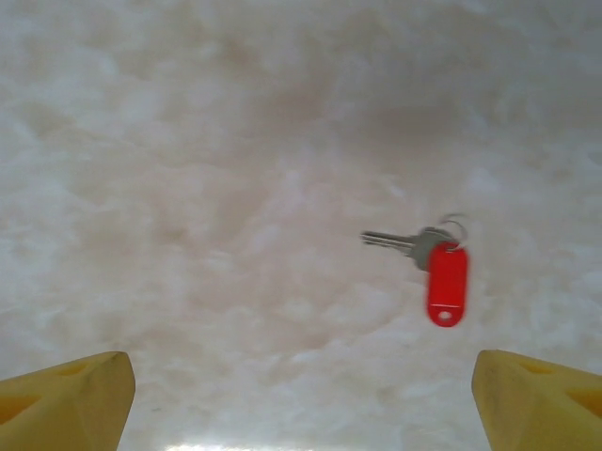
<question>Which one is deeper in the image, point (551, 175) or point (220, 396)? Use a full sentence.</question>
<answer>From the camera's viewpoint, the farther of point (220, 396) and point (551, 175) is point (220, 396).</answer>
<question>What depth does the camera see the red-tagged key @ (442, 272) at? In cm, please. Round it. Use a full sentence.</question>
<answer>The camera is separated from the red-tagged key @ (442, 272) by 21 centimeters.</answer>
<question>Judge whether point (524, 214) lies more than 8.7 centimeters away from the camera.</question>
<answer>yes</answer>
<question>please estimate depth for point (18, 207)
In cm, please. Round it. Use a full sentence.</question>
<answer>The range from the camera to point (18, 207) is 28 centimeters.</answer>
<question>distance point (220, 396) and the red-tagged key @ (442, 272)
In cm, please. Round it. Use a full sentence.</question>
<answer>A string stretched from point (220, 396) to the red-tagged key @ (442, 272) would measure 16 centimeters.</answer>
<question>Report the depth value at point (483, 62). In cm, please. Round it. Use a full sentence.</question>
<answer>The depth of point (483, 62) is 22 centimeters.</answer>
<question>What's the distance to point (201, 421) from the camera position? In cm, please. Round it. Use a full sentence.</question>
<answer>From the viewpoint of this photo, point (201, 421) is 24 centimeters away.</answer>
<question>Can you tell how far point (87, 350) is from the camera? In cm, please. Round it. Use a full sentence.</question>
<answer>As far as I can tell, point (87, 350) is 26 centimeters from the camera.</answer>
